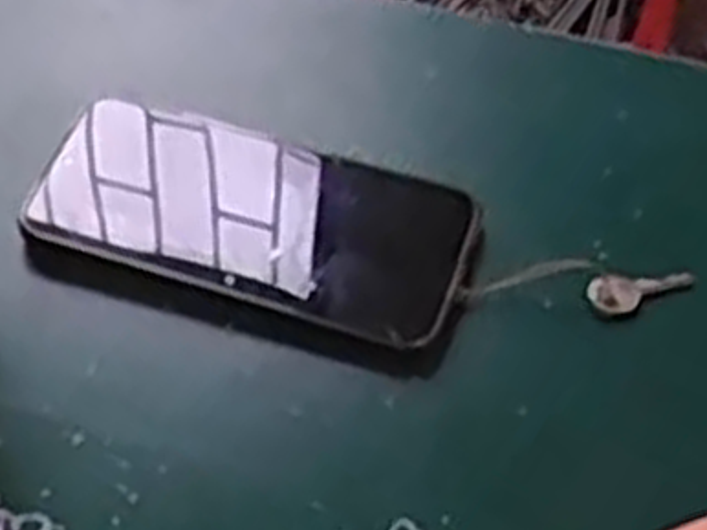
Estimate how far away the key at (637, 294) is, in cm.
52.4
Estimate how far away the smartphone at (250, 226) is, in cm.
54.7
